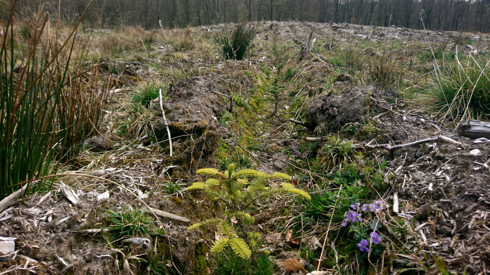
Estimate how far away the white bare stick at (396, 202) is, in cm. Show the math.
Endpoints: (395, 192), (395, 213)
Real size ≈ 16.7 cm
Size in the image = 213 - 192 = 21 px
Focal length ≈ 260 px
Distance = focal length × real size / size in the image = 260 × 16.7 / 21 = 206.8 cm
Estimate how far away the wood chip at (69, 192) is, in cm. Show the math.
Endpoints: (60, 181), (80, 201)
Real size ≈ 22.6 cm
Size in the image = √((80 - 60)² + (201 - 181)²) = 28 px
Distance = focal length × real size / size in the image = 260 × 22.6 / 28 = 209.9 cm
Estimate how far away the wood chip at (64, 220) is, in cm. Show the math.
Endpoints: (54, 224), (71, 216)
Real size ≈ 13.0 cm
Size in the image = √((71 - 54)² + (224 - 216)²) = 19 px
Distance = focal length × real size / size in the image = 260 × 13.0 / 19 = 177.9 cm
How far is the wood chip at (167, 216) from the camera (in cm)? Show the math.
Endpoints: (151, 209), (190, 221)
Real size ≈ 32.0 cm
Size in the image = √((190 - 151)² + (221 - 209)²) = 41 px
Distance = focal length × real size / size in the image = 260 × 32.0 / 41 = 202.9 cm
